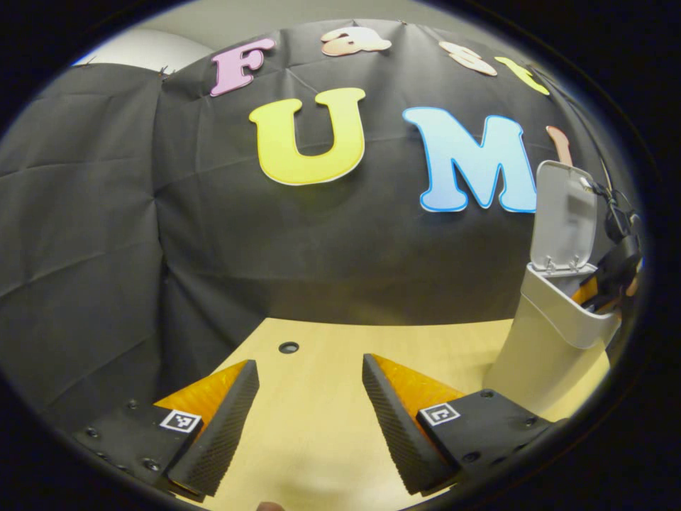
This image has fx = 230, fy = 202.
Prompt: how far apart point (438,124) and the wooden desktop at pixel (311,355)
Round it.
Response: 77 cm.

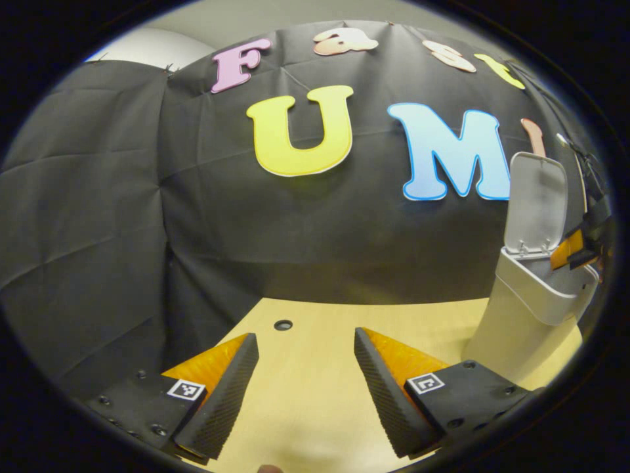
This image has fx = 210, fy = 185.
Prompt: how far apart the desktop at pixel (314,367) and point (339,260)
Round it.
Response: 35 cm.

